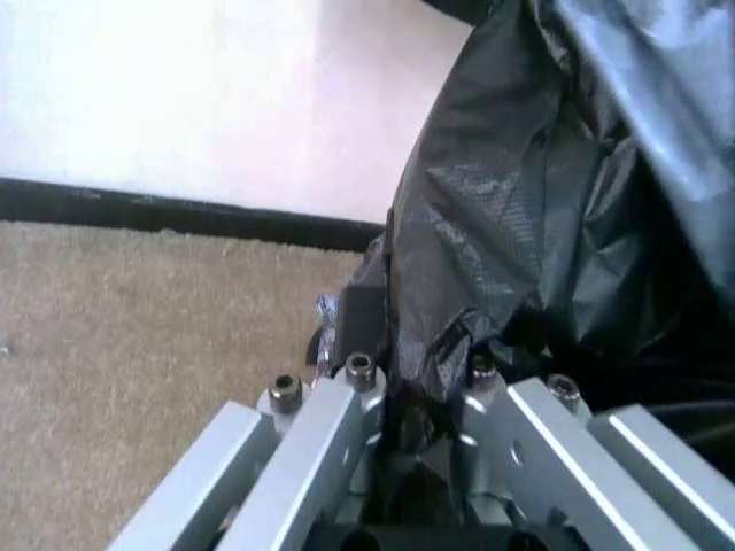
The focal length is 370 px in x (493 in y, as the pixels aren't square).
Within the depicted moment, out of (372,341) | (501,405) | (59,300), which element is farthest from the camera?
(59,300)

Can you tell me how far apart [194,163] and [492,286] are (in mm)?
468

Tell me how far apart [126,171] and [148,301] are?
0.128 metres

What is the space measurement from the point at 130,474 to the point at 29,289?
0.728 feet

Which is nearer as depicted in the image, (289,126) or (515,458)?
(515,458)

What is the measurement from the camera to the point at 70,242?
19.13 inches

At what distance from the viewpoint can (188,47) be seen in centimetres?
37.3

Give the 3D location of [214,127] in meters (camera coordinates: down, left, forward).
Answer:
(-0.134, 0.184, 0.441)

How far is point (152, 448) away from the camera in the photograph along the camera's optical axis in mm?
420

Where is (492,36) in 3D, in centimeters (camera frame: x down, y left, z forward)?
(-5.2, -3.6, 10.7)

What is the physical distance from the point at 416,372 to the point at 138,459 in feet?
1.443

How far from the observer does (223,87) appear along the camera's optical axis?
1.340 feet

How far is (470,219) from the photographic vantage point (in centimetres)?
9.6

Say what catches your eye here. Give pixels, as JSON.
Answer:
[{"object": "garbage bag", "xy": [540, 219]}]

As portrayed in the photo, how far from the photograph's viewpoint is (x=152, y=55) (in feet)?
1.225

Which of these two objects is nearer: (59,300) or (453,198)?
(453,198)

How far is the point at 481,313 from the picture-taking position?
0.093 meters

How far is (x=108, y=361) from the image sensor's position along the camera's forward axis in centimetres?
44.3
